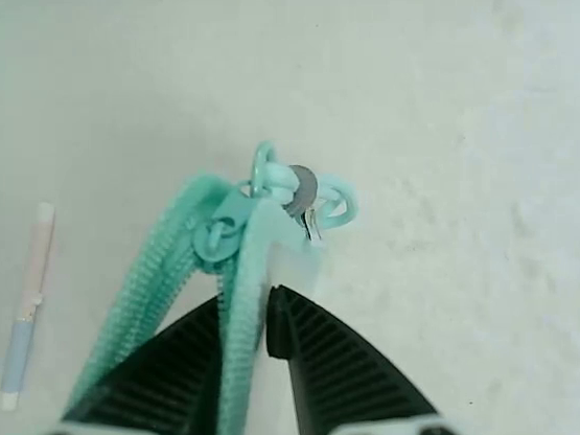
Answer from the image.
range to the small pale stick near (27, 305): 31 centimetres
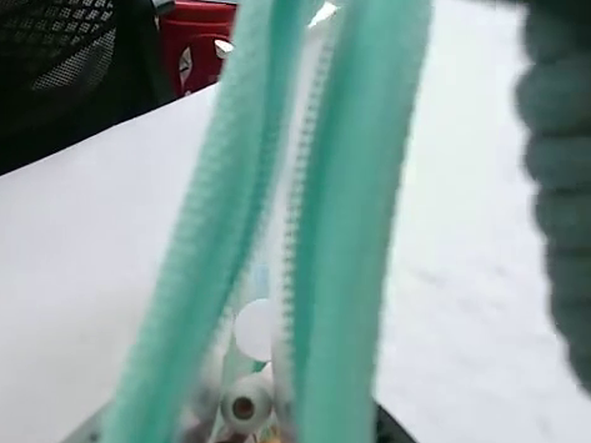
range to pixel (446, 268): 29 centimetres
